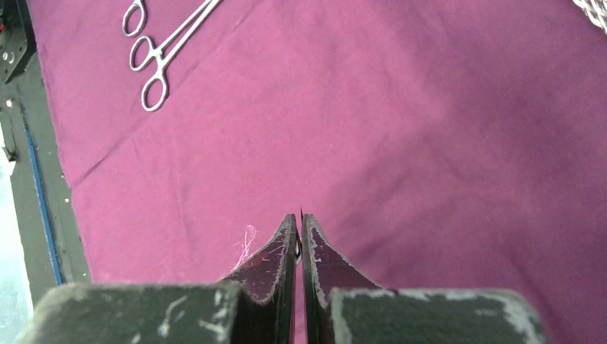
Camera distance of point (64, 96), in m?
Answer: 0.340
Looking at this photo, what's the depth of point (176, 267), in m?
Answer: 0.239
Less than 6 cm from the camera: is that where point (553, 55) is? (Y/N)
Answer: N
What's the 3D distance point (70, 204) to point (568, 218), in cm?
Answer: 38.3
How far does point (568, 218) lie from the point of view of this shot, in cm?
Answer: 12.7
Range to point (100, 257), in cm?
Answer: 28.7
